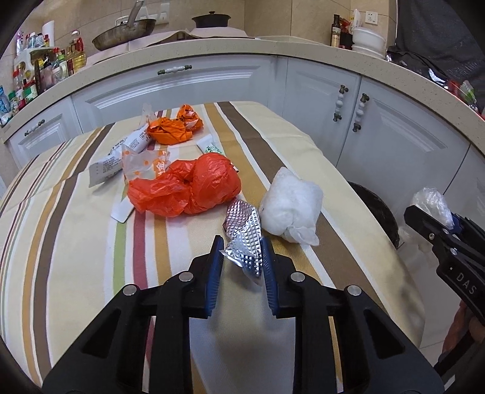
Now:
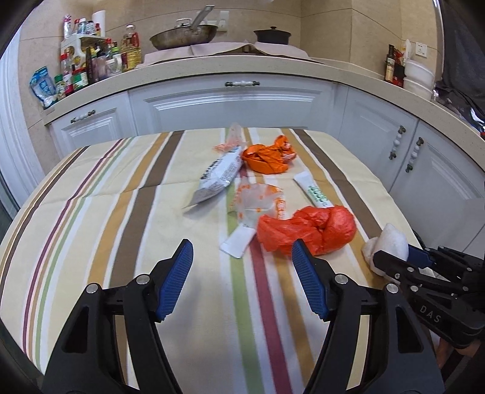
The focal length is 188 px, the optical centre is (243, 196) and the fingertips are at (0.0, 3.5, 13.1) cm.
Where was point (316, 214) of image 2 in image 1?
[180, 166]
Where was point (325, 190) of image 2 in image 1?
[229, 149]
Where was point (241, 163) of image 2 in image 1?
[148, 139]
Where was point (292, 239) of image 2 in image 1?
[146, 194]
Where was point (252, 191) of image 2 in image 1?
[134, 157]
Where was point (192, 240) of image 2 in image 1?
[90, 213]
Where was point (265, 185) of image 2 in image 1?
[156, 152]
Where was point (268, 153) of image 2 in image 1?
[169, 124]
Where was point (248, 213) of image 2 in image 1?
[128, 178]
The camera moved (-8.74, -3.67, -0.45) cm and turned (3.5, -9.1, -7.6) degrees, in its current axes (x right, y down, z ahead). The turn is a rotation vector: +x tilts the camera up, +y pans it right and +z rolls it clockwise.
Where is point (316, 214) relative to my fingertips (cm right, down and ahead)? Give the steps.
In image 1: (180, 166)
Lens distortion: small
Corrected for the turn = (180, 166) rotated by (-3.5, 9.1, 7.6) degrees = (216, 173)
Parallax in x = 216 - 316 = -100 px
Pixels from centre = 216 - 243 = -27 px
Depth = (focal length * move right - pixels from centre * move ahead) / parallax = (188 * (-8.74) - (-27) * (-0.45)) / (-100) = (-1643.12 - 12.15) / (-100) = -1655.27 / (-100) = 16.6 cm
Right of the camera ≈ 6.8 cm
Down from the camera ≈ 1.7 cm
Offset = (right, down, depth) - fingertips = (6.8, 1.7, 16.6) - (0.0, 3.5, 13.1) = (6.8, -1.8, 3.5) cm
Would closing now pinch that exact spot? no
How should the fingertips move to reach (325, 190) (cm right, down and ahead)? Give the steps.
In image 1: (229, 149)
Lens distortion: too large to triangulate
Depth by eye ≈ 24.5 cm
Right of the camera ≈ 11.5 cm
Down from the camera ≈ -0.8 cm
Offset = (right, down, depth) - fingertips = (11.5, -0.8, 24.5) - (0.0, 3.5, 13.1) = (11.5, -4.3, 11.4) cm
Would closing now pinch that exact spot? no
